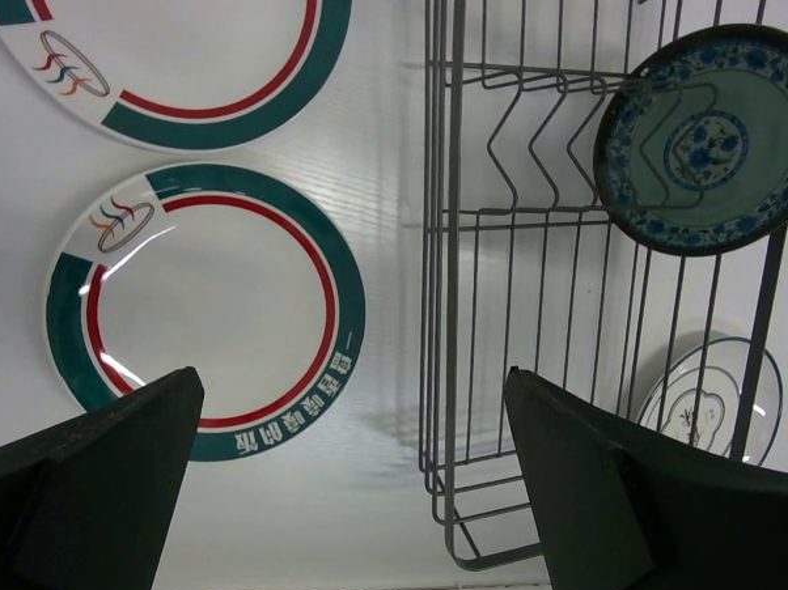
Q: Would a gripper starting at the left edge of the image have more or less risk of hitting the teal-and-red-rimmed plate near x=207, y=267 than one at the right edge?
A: More
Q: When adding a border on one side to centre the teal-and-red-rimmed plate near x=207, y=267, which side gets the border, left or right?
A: Left
